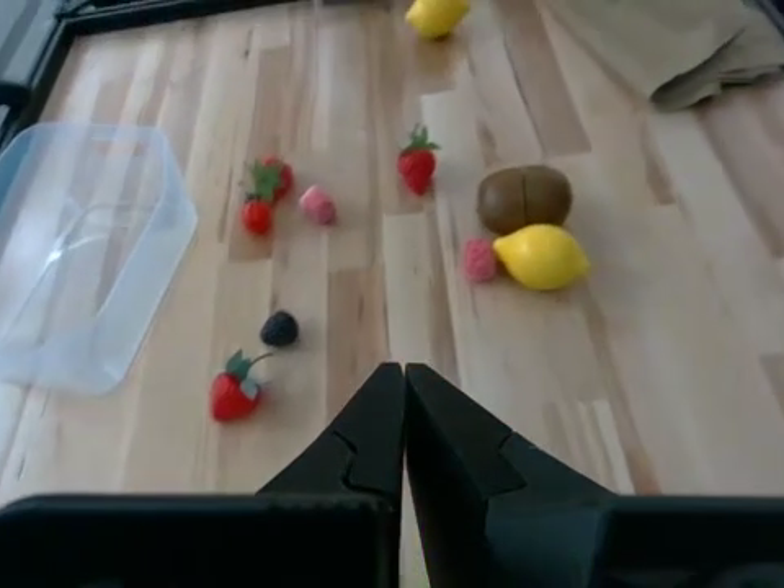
<question>If a horizontal line swept down the image from its top edge, which would it touch first, the kiwi at x=525, y=193 or the small dark berry at x=281, y=325?
Options: the small dark berry | the kiwi</question>
<answer>the kiwi</answer>
<question>If you convert top-origin pixel y to y-up coordinates using y' = height - y, which has the smaller y', the strawberry at x=415, y=164 or the small dark berry at x=281, y=325?
Options: the small dark berry | the strawberry</question>
<answer>the small dark berry</answer>
<question>Which way should the kiwi at x=525, y=193 slide to get closer to the centre of the photo, right or left?
Options: right | left</question>
<answer>left</answer>
